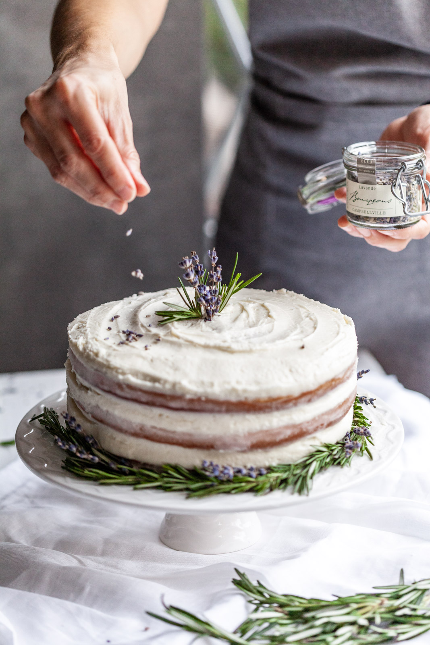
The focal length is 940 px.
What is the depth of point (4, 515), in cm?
81.6
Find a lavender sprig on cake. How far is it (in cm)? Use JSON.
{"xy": [203, 290], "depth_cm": 71.7}
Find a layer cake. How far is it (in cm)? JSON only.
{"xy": [212, 379], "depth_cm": 66.0}
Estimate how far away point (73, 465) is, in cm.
69.4
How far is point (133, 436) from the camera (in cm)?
68.5
